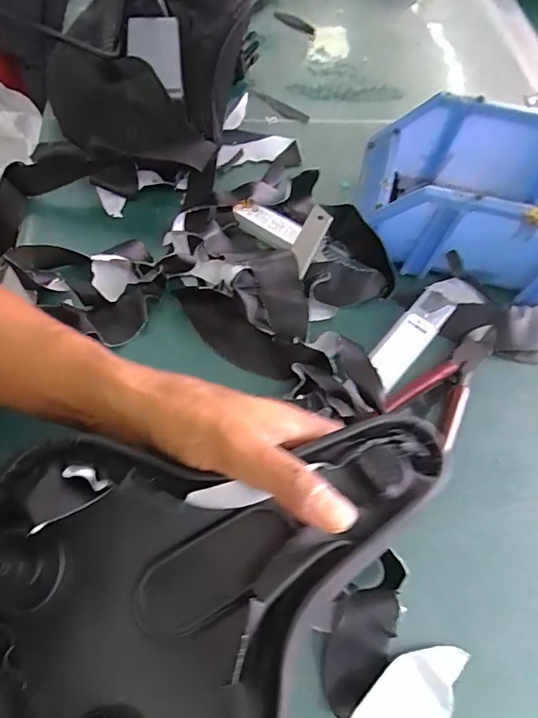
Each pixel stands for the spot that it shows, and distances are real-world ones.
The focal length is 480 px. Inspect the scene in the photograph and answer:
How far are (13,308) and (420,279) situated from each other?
30.5cm

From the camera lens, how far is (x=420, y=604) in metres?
0.281

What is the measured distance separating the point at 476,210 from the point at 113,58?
323 mm

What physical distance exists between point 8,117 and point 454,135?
937 mm

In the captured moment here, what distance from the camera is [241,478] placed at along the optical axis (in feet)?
0.690

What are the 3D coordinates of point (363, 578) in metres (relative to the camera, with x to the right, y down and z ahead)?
(0.053, 0.131, 0.287)

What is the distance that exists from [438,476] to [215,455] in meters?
0.107

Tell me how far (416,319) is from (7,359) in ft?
0.898

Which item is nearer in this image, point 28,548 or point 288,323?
point 28,548

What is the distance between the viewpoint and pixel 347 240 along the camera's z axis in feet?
1.320

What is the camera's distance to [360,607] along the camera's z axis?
263mm

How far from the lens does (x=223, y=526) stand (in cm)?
21.5

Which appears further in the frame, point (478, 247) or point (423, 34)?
point (423, 34)

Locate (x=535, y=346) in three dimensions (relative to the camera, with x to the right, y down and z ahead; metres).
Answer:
(0.186, -0.006, 0.385)

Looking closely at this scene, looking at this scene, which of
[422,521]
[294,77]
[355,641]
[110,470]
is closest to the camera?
[110,470]

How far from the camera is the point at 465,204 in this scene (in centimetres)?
35.1

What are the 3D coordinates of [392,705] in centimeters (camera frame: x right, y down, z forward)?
(5.9, 17.4, 24.2)

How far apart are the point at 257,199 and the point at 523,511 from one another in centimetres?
29.8

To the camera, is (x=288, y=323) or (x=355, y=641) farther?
(x=288, y=323)

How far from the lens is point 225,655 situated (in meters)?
0.195

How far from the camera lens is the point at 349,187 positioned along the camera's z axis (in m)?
0.461

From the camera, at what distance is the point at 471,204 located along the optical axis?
1.155ft

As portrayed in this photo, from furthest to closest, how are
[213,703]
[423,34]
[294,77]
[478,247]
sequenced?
1. [423,34]
2. [294,77]
3. [478,247]
4. [213,703]
